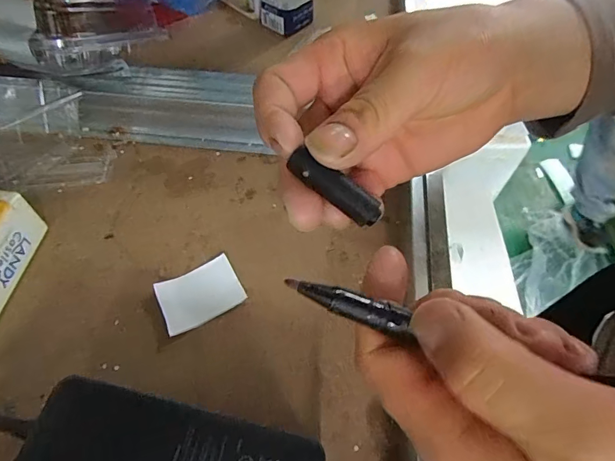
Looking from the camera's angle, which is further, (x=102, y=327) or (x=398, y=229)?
(x=398, y=229)

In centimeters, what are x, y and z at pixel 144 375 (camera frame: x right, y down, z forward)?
(-9.7, 8.6, 23.7)

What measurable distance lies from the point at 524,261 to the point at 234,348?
1.286m

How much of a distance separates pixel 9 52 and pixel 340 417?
0.324 metres

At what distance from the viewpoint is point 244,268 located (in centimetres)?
27.7

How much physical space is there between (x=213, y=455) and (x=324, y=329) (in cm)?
10.1

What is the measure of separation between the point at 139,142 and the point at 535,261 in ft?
4.230

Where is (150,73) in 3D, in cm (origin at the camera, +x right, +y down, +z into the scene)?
(-13.2, -13.1, 33.3)

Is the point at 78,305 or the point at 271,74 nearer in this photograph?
the point at 271,74

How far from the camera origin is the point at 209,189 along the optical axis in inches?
12.38

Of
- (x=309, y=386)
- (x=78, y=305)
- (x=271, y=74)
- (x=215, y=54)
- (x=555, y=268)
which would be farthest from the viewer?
(x=555, y=268)

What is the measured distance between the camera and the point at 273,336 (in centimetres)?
25.0

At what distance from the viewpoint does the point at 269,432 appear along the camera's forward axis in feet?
0.580

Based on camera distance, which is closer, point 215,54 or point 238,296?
point 238,296

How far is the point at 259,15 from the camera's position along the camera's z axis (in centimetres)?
43.0

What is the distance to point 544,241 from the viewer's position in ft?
4.303

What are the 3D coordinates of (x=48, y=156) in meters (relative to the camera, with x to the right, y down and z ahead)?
(-0.212, -0.060, 0.321)

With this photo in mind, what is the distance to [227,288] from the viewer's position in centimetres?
26.6

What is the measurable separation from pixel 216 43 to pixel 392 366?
38.4 cm

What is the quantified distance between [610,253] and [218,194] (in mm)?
1341

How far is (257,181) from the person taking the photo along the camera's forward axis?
320 millimetres

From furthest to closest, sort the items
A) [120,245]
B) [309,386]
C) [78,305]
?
[120,245] > [78,305] > [309,386]

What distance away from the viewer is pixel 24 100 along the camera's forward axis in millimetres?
327
